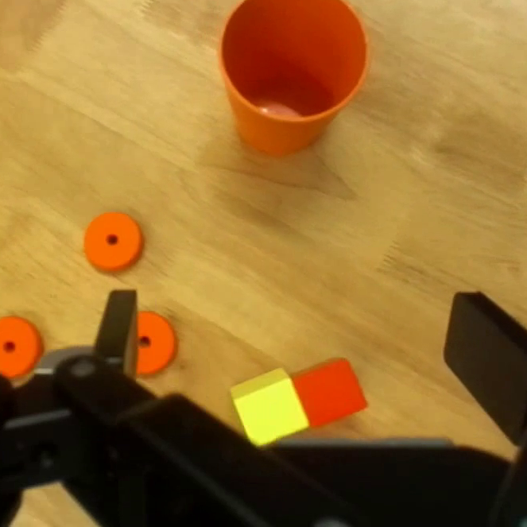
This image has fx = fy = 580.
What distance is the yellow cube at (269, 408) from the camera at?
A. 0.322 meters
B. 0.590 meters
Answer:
A. 0.322 meters
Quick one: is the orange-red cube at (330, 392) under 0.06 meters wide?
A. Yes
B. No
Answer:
A. Yes
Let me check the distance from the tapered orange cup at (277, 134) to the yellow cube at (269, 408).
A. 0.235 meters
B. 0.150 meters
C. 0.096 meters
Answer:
B. 0.150 meters
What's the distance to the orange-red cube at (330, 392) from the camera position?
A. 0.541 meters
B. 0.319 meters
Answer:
B. 0.319 meters
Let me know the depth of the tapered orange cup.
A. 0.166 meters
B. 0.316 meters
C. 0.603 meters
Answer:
B. 0.316 meters
